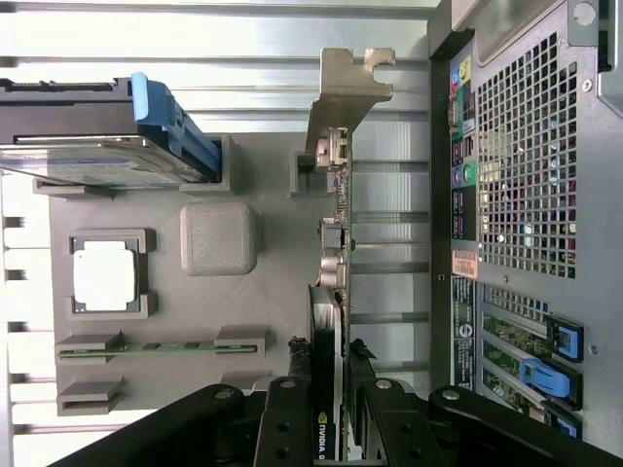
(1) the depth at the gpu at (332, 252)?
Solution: 15.5cm
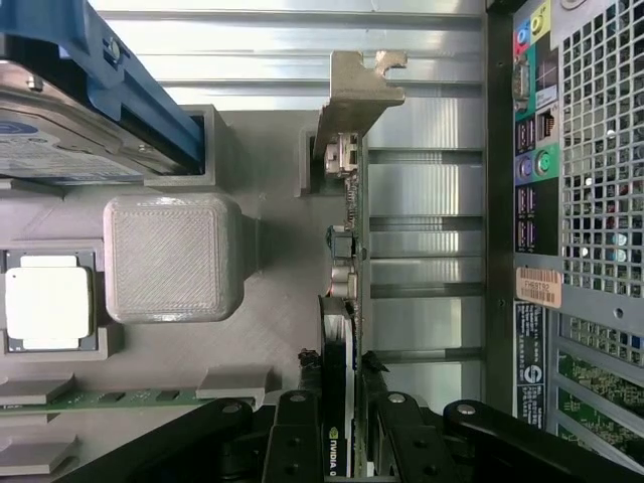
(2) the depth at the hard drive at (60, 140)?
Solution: 12.3cm
